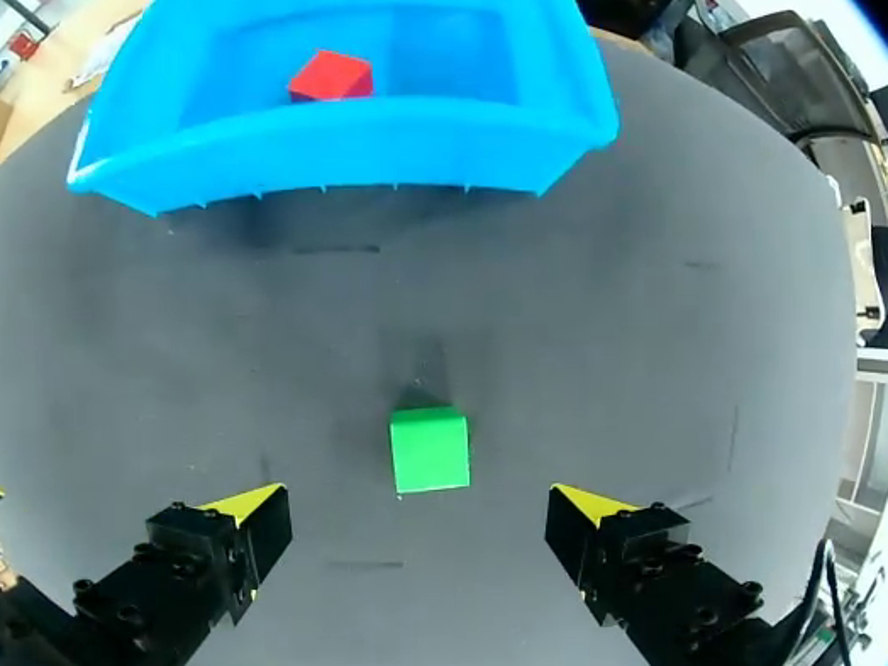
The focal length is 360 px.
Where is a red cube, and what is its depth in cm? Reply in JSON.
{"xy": [331, 75], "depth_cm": 11.7}
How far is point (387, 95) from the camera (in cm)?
14.8
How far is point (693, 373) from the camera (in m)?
0.170
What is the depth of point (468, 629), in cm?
17.0
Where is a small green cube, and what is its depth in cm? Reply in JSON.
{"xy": [429, 436], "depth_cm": 13.2}
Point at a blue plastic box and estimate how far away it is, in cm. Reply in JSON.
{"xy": [493, 95], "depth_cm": 15.2}
